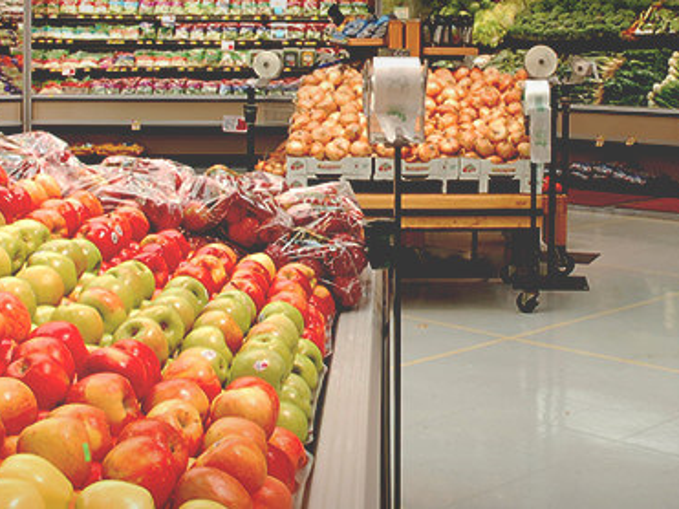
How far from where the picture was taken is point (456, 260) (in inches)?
269

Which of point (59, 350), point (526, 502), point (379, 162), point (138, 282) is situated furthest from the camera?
point (379, 162)

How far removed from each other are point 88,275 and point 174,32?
32.9 feet

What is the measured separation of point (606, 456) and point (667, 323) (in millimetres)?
2112

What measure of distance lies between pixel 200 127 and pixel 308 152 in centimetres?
575

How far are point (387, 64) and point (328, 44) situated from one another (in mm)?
10195

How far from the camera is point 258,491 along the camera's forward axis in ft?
5.99

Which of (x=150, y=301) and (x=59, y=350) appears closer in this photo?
(x=59, y=350)

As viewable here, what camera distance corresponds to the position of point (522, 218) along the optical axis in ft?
20.8

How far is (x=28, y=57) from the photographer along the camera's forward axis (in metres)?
11.6

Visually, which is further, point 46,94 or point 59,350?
point 46,94

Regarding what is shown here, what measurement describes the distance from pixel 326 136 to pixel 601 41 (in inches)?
219

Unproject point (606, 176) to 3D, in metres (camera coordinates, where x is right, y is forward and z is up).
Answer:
(2.47, 10.75, 0.72)

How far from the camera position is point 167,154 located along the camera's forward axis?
40.5 ft

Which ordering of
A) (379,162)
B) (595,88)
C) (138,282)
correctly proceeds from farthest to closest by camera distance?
1. (595,88)
2. (379,162)
3. (138,282)

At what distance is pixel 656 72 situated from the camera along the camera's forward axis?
413 inches

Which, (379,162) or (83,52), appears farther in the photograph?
(83,52)

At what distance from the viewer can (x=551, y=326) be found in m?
5.74

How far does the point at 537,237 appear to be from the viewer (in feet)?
21.0

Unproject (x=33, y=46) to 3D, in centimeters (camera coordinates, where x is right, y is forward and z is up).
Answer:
(-322, 1286, 220)

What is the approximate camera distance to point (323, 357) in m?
2.95

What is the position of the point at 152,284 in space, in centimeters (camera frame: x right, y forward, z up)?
(-46, 299, -8)

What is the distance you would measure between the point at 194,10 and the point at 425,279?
706 centimetres
